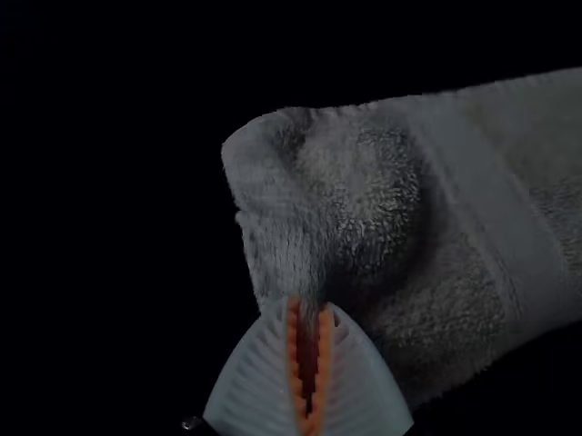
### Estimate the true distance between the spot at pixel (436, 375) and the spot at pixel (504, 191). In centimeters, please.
Around 9.3 centimeters, point to point.

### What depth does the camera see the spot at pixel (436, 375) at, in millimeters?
207 millimeters or so.

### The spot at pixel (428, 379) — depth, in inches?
Around 8.1 inches.

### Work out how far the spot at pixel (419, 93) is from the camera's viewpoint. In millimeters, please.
The camera is 193 millimeters from the spot at pixel (419, 93).

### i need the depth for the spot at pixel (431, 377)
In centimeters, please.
That's 20.7 centimeters.

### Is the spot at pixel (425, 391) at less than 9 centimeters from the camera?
No

